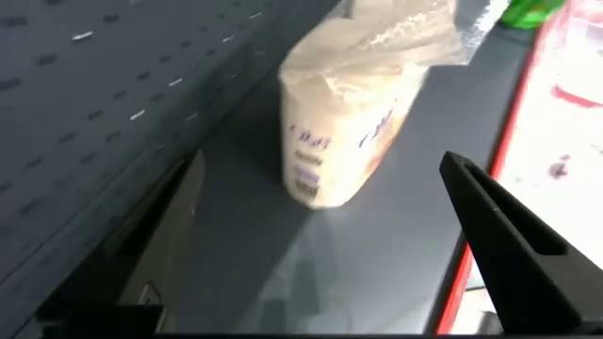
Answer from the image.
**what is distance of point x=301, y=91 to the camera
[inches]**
7.2 in

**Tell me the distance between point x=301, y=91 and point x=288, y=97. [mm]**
13 mm

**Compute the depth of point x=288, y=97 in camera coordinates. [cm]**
19.2 cm

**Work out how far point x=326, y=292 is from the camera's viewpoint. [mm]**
265 mm

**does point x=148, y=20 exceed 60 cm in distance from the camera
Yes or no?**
no

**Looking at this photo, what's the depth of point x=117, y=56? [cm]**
22.5 cm

